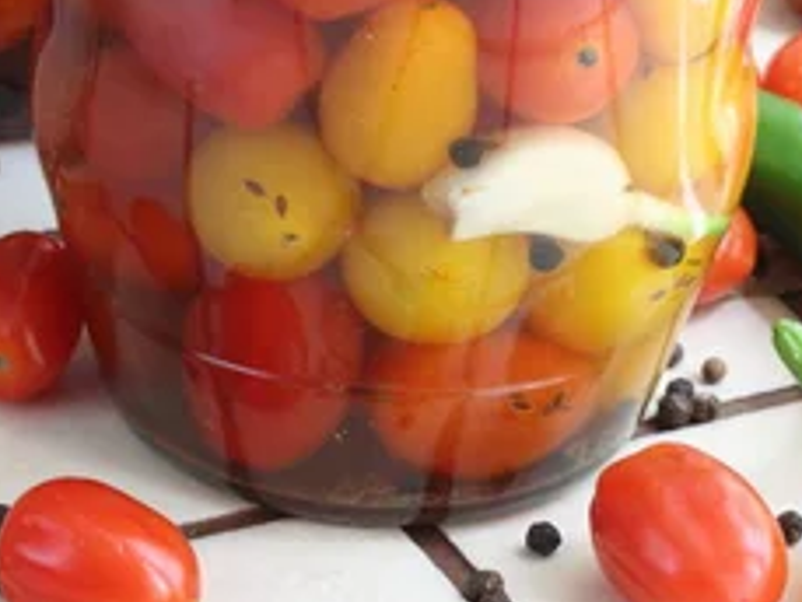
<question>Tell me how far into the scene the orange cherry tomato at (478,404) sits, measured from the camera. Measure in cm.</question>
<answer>Estimated at 79.8 cm.</answer>
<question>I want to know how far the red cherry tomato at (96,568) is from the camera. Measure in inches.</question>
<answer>Its depth is about 30.4 in.</answer>
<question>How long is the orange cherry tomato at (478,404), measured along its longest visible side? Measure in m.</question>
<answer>Approximately 0.031 m.</answer>
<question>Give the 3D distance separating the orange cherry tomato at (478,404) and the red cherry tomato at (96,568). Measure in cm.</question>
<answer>I get 6.3 cm.</answer>
